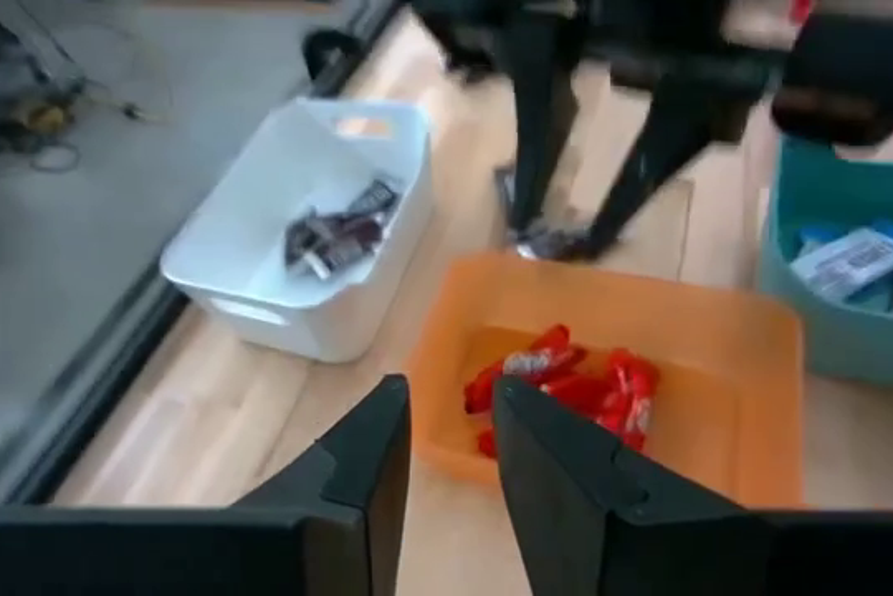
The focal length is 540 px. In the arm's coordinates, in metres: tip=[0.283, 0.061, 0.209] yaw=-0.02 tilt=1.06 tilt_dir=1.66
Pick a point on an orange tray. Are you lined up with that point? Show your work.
Orange tray: pixel (720, 338)
Where the gripper would land, going straight down: below the image
Offset right in the image ≈ 0.135 m
Offset up in the image ≈ 0.121 m
Image right, in the arm's axes = (cos(yaw), sin(yaw)) = (cos(-0.02), sin(-0.02)) = (1.000, -0.020)
Image up, in the arm's axes = (-sin(yaw), cos(yaw)) = (0.020, 1.000)
Move = offset right × image right + offset up × image up = 0.135 × (1.000, -0.020) + 0.121 × (0.020, 1.000) = (0.137, 0.118) m
Goal = tip + move = (0.283, 0.061) + (0.137, 0.118) = (0.420, 0.179) m
Length of the move = √(0.137² + 0.118²) = 0.181 m
Lined up (within 0.02 m)? 0.181 ≥ 0.02, so no
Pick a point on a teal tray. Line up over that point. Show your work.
Teal tray: pixel (867, 346)
Where the gripper would land, going straight down: below the image
Offset right in the image ≈ 0.189 m
Offset up in the image ≈ 0.095 m
Image right, in the arm's axes = (cos(yaw), sin(yaw)) = (cos(-0.02), sin(-0.02)) = (1.000, -0.020)
Image up, in the arm's axes = (-sin(yaw), cos(yaw)) = (0.020, 1.000)
Move = offset right × image right + offset up × image up = 0.189 × (1.000, -0.020) + 0.095 × (0.020, 1.000) = (0.191, 0.091) m
Goal = tip + move = (0.283, 0.061) + (0.191, 0.091) = (0.474, 0.152) m
Length of the move = √(0.191² + 0.091²) = 0.212 m
Already lined up (within 0.02 m)? 0.212 ≥ 0.02, so no
